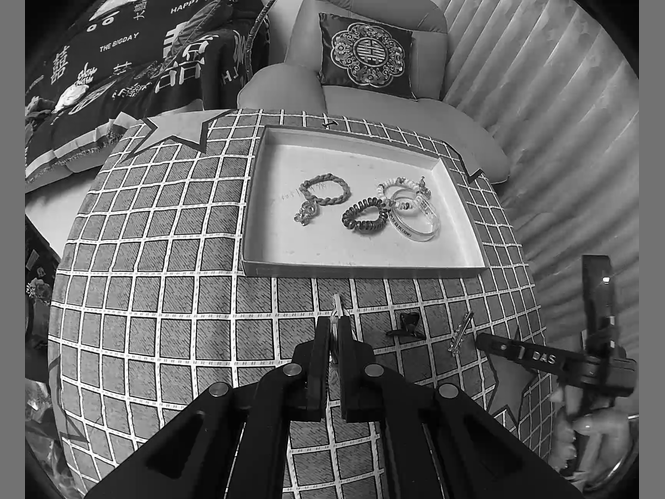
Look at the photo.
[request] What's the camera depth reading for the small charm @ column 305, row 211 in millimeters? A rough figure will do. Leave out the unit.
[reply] 254
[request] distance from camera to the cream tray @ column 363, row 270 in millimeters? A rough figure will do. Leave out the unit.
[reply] 219
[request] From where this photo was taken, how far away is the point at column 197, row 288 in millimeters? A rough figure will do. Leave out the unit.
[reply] 200
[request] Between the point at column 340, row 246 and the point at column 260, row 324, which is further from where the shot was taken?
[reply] point at column 340, row 246
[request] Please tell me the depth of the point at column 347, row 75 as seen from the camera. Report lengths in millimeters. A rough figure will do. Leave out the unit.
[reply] 674
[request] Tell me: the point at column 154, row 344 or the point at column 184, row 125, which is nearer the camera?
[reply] point at column 154, row 344
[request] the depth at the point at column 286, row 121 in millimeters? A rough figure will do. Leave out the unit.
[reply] 343
